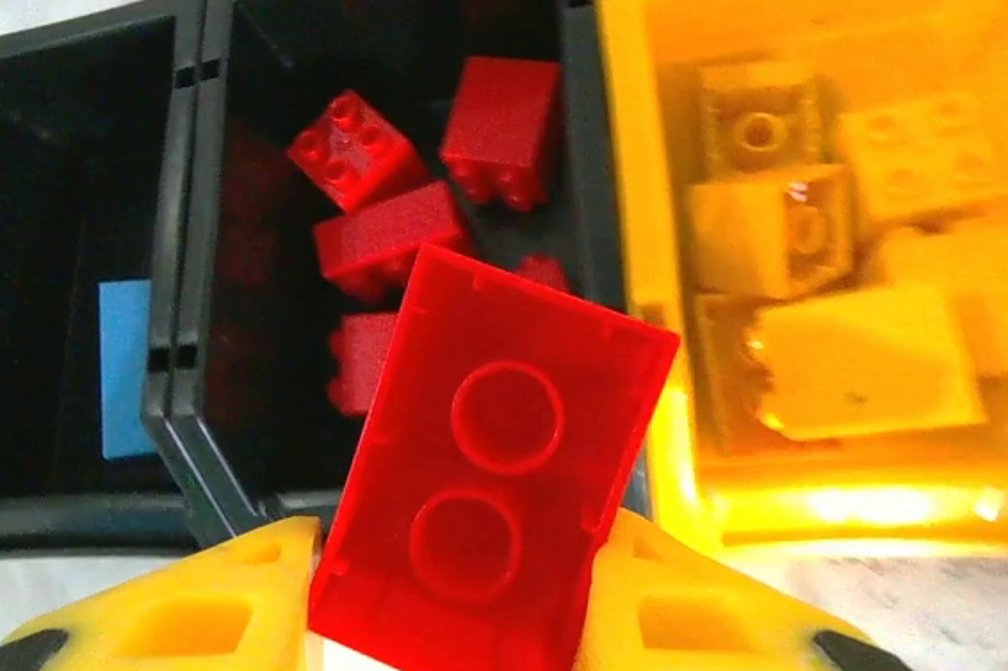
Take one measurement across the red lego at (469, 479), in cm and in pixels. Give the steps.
Physical size ≈ 3.0 cm
Endpoints: (360, 444), (610, 526)
Apparent size = √((610 − 360)² + (526 − 444)²) = 263 px
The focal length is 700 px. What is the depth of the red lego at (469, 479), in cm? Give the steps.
Distance = focal length × physical size ÷ apparent size = 700 × 3.0 ÷ 263 = 8.0 cm
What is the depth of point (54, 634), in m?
0.062
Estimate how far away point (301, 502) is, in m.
0.205
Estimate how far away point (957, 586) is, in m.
0.192
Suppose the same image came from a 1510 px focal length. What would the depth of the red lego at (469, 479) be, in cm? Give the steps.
Distance = focal length × physical size ÷ apparent size = 1510 × 3.0 ÷ 263 = 17.2 cm
